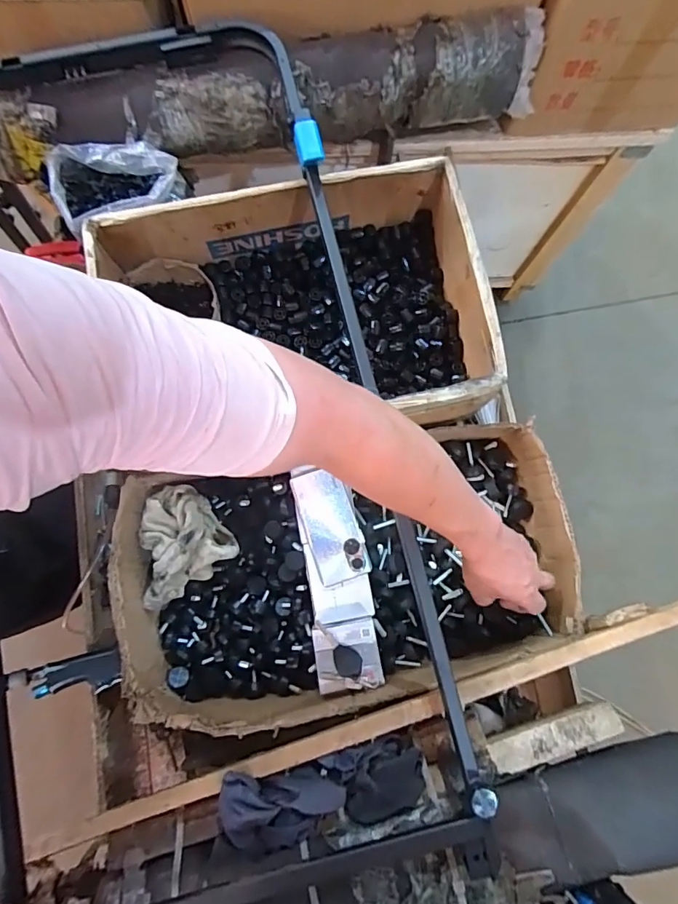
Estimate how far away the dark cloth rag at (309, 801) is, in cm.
51.6
